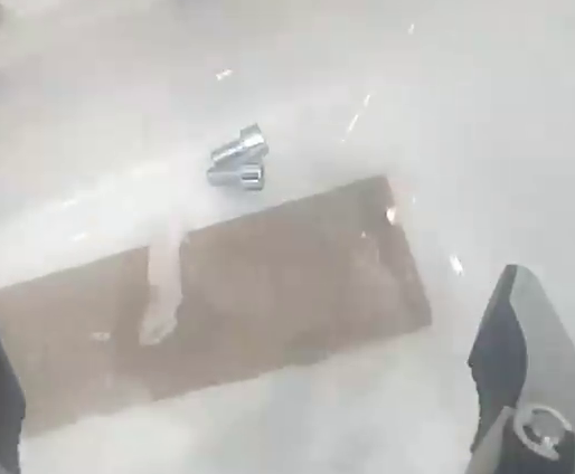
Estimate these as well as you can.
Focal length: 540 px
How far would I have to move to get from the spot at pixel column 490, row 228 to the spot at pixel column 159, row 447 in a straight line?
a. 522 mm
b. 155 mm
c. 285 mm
b.
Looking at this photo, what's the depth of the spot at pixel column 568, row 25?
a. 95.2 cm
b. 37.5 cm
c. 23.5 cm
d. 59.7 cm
c.
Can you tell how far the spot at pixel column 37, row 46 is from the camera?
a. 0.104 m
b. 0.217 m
b.
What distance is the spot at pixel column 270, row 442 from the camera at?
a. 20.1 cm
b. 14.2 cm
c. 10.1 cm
a.
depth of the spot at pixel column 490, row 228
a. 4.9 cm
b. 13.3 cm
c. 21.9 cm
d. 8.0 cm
c.
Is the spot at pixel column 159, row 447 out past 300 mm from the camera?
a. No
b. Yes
a.
